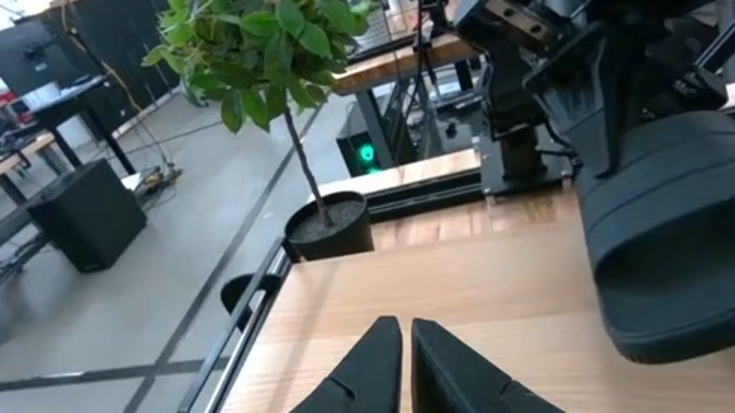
Checking alignment with the black slide at [711, 260]: does the arm go left or right?
Answer:
right
Estimate how much forward motion is left before the fingertips come level with the black slide at [711, 260]. (in centimetres) Digits only.
Answer:
11.4
